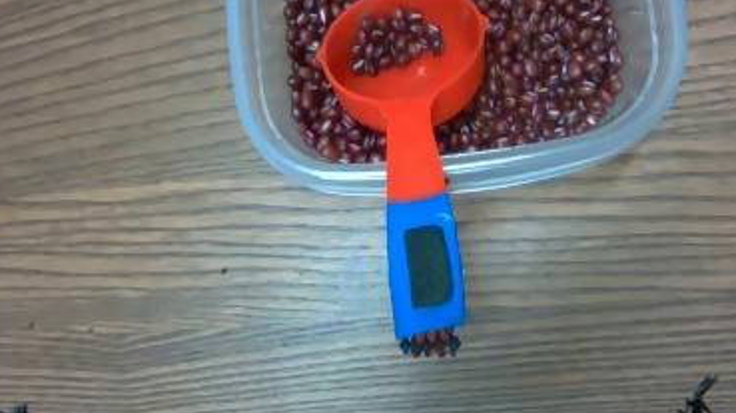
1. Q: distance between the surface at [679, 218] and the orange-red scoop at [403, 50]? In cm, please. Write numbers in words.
fourteen centimetres
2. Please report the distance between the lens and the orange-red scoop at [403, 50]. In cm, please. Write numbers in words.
twenty-eight centimetres
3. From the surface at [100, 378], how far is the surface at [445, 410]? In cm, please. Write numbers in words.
seventeen centimetres
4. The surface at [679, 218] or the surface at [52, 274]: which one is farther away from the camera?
the surface at [52, 274]
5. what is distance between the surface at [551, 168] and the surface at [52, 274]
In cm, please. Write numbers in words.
twenty-five centimetres
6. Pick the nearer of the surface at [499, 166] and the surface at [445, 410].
the surface at [499, 166]
